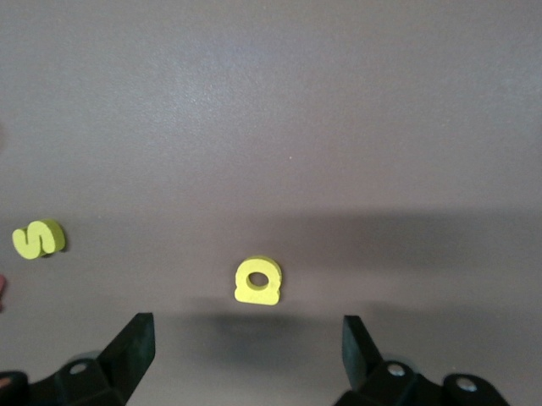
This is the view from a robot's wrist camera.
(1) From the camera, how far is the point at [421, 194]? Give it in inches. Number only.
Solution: 6.7
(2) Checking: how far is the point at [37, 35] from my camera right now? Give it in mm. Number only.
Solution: 180
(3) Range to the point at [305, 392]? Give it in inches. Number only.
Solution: 7.4
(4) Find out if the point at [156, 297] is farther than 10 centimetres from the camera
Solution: Yes.
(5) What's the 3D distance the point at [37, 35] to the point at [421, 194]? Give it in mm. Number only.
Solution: 226
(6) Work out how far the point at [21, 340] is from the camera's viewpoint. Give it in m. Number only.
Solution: 0.201
